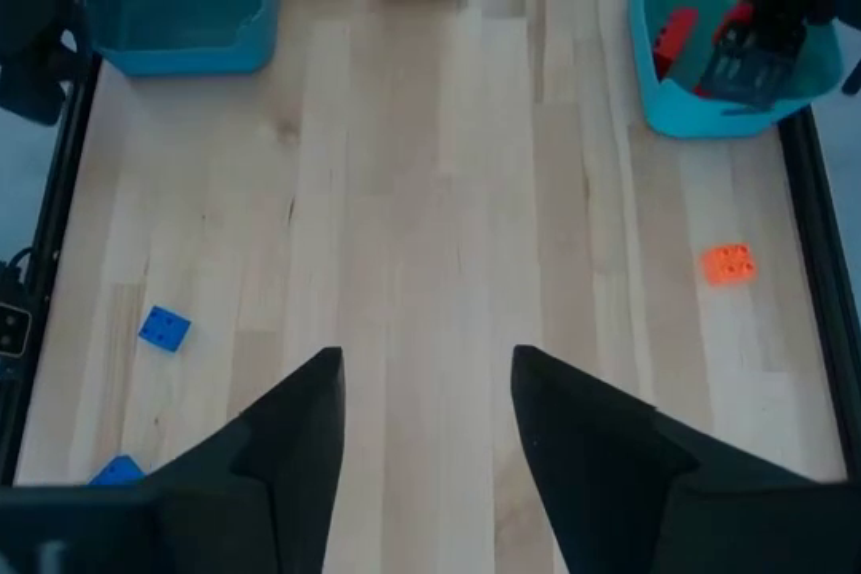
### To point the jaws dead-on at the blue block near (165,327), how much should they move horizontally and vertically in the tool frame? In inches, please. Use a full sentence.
The gripper should go 8.2 in to the left and 5.9 in down.

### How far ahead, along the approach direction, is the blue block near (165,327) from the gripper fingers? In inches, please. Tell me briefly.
Looks like 13.3 in.

